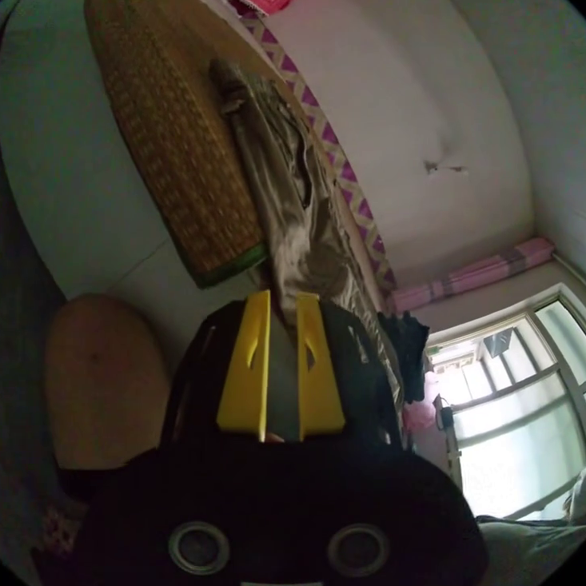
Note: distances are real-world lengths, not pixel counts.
Can you estimate how far the point at x=437, y=275 is from the point at x=229, y=240? A rough figure will do. Answer in a sentence. -> distance from the point at x=229, y=240 to the point at x=437, y=275 is roughly 2.8 metres
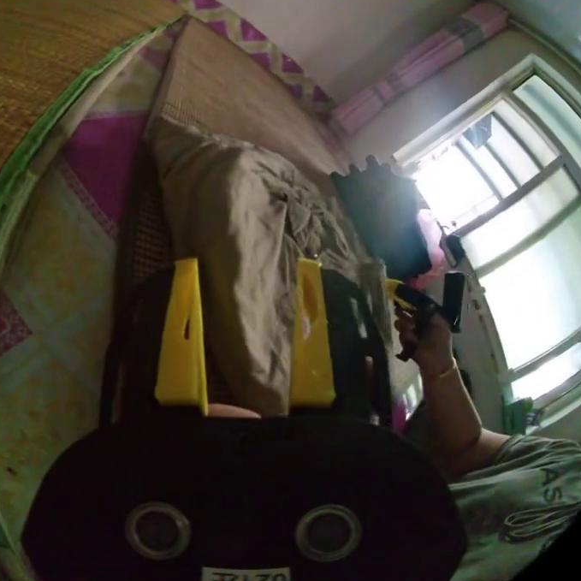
Can you estimate how far the point at x=456, y=240 is from the point at x=246, y=135? A rough figure will do. Answer in a sentence. -> distance from the point at x=246, y=135 to the point at x=456, y=240 is roughly 1.6 metres
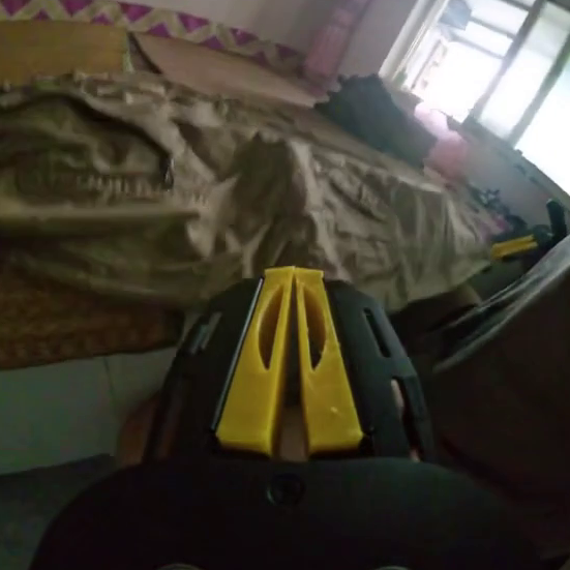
Can you estimate how far the point at x=402, y=38 is from the point at x=228, y=24? A rough figure will do. Answer in a sentence. -> distance from the point at x=228, y=24 to the point at x=402, y=38 is roughly 1.3 metres
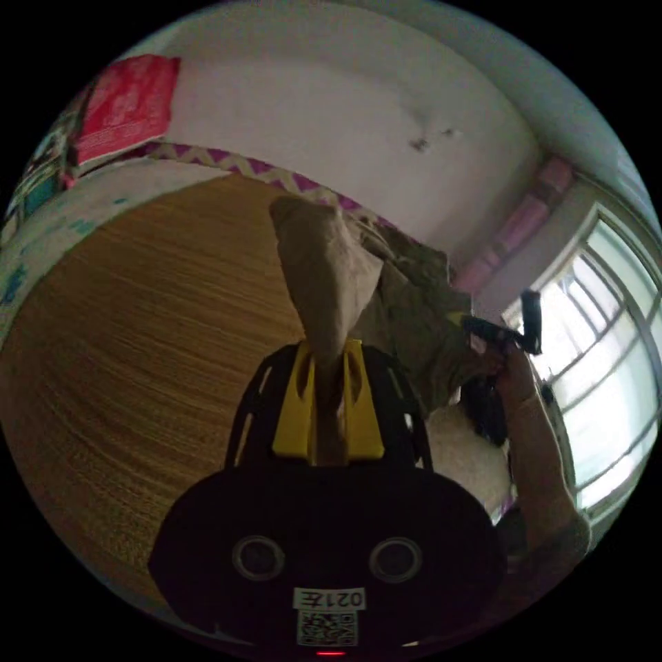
Can you estimate how far the point at x=408, y=213 is from the point at x=476, y=278? A rough figure will do. Answer in a sentence. -> distance from the point at x=476, y=278 to the point at x=408, y=213 is roughly 0.9 metres
